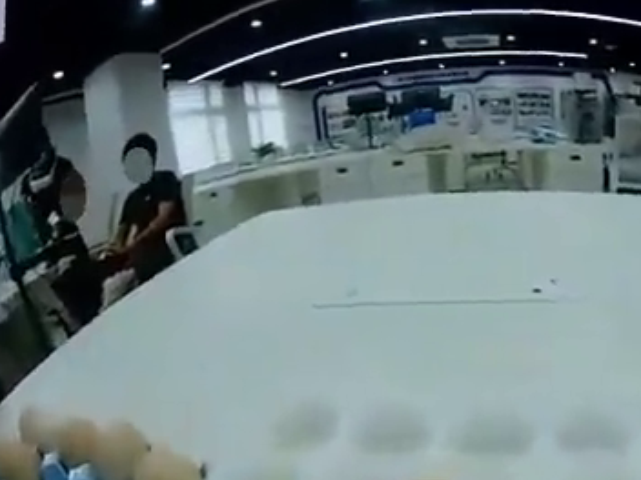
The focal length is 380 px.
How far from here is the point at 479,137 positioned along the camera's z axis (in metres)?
2.705

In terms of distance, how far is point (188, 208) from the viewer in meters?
2.166

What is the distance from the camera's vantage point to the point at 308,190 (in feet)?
13.655

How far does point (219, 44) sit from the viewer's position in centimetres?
470.8

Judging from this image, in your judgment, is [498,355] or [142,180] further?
[142,180]

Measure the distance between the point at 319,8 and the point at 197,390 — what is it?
16.336 feet

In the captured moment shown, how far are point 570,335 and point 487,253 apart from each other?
0.222 metres

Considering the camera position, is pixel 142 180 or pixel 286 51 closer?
pixel 142 180

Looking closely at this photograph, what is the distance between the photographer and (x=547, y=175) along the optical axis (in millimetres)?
2203

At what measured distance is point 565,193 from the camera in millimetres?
761

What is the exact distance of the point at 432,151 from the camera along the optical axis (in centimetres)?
251.5

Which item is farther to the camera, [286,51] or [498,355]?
[286,51]

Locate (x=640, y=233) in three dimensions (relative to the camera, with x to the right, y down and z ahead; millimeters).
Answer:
(493, -39, 456)

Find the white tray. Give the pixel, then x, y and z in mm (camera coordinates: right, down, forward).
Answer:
(496, 431), at (89, 99, 166)

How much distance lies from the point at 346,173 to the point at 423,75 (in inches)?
170.38

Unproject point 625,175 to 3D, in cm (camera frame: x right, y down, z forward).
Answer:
(193.1, -55.6, 194.0)

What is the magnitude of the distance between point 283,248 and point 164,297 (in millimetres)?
231

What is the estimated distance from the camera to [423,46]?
5.792 meters
